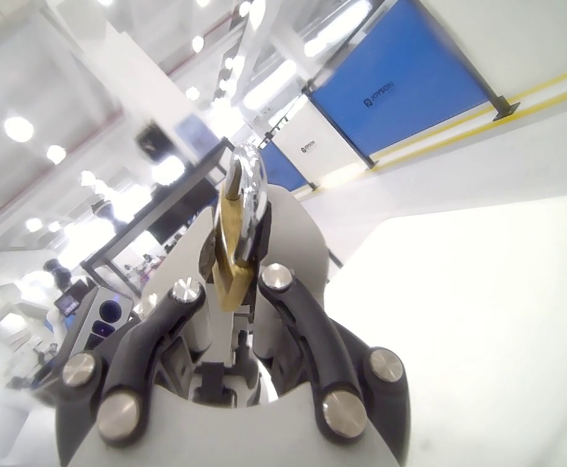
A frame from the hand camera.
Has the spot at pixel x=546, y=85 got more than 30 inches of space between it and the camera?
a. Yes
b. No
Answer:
a
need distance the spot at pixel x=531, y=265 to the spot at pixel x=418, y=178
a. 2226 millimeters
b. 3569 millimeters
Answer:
a
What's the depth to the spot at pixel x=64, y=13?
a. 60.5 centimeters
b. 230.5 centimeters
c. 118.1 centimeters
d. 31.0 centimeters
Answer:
b
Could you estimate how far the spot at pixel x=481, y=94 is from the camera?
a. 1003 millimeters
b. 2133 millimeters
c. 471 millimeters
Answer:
b
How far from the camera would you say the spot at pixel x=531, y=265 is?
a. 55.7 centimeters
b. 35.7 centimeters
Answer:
b
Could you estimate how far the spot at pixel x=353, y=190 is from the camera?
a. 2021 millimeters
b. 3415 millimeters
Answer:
b
